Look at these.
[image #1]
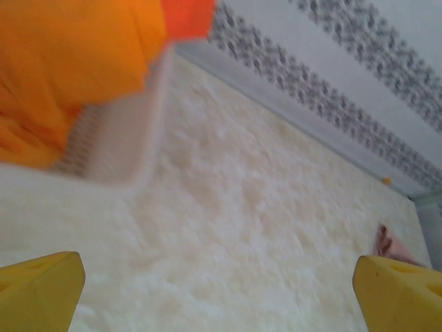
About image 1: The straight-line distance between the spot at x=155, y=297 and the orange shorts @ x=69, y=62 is 24.6cm.
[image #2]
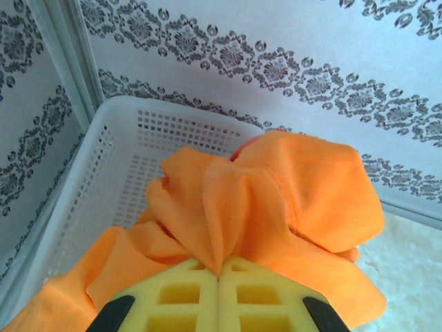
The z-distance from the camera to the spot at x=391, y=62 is 30.2cm.
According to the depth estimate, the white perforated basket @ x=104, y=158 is 39.0cm from the camera.
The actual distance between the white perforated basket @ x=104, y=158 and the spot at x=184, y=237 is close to 33.9cm.
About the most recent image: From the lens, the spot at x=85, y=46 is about 37.9cm away.
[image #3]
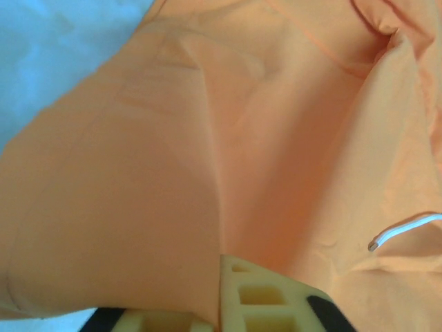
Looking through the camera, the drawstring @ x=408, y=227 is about 23.8cm away.
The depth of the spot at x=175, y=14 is 17.9cm.
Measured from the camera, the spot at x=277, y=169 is 19.9cm away.
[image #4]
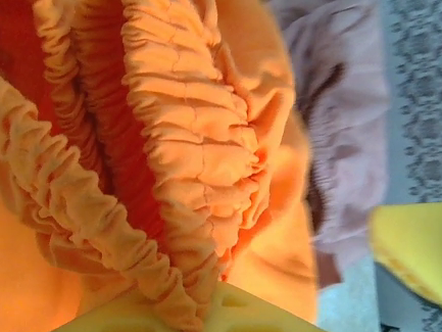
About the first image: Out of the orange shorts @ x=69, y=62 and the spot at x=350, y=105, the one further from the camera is the spot at x=350, y=105.
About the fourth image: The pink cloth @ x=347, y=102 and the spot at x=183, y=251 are 34.0cm apart.
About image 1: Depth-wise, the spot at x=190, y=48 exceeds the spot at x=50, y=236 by 22.2cm.
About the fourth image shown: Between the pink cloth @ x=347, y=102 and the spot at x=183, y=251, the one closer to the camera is the spot at x=183, y=251.
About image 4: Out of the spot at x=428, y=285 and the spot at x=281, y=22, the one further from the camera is the spot at x=281, y=22.
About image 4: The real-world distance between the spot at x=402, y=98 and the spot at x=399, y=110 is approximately 1.7cm.
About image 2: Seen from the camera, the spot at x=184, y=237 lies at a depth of 8.9cm.
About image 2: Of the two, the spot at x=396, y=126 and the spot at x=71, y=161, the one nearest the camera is the spot at x=396, y=126.
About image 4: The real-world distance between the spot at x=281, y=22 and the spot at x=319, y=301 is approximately 29.6cm.
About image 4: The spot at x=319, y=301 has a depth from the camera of 45.3cm.
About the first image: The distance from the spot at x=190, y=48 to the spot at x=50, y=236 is 37.9cm.
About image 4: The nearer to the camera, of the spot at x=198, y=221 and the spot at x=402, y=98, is the spot at x=198, y=221.
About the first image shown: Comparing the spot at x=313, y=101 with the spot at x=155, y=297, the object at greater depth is the spot at x=313, y=101.
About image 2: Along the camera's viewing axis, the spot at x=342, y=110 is 38.1cm out.
